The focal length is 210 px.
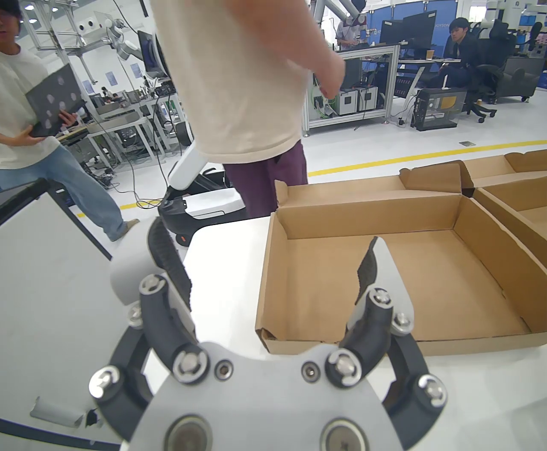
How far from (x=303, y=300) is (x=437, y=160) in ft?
7.875

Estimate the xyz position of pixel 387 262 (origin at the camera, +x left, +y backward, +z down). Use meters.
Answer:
(-0.061, -0.102, 0.017)

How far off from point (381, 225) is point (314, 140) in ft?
8.577

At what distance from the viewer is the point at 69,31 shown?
2.923m

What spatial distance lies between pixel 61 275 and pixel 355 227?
0.574 meters

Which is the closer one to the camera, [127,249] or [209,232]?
[127,249]

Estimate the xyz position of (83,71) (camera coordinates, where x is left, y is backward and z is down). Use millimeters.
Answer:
(3516, -3544, -3003)

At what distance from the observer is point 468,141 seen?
2.082 m

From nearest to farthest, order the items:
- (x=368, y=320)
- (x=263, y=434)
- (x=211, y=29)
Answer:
(x=263, y=434)
(x=368, y=320)
(x=211, y=29)

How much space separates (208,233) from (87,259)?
286mm

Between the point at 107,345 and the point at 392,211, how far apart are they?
2.156 ft

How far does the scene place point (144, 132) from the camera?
3.306 metres

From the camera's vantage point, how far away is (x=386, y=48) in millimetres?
2285

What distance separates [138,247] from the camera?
8.5 cm

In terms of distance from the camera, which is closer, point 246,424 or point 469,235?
point 246,424

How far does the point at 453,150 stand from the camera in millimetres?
2000

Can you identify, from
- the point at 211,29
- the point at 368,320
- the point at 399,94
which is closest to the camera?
the point at 368,320

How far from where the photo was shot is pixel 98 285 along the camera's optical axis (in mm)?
457

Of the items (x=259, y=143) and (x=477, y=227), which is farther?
(x=259, y=143)

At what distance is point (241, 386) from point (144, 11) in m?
5.689

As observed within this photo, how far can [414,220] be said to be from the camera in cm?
34.9

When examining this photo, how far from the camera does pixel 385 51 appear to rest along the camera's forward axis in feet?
7.572

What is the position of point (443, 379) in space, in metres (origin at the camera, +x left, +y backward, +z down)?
(-0.184, -0.195, 0.157)
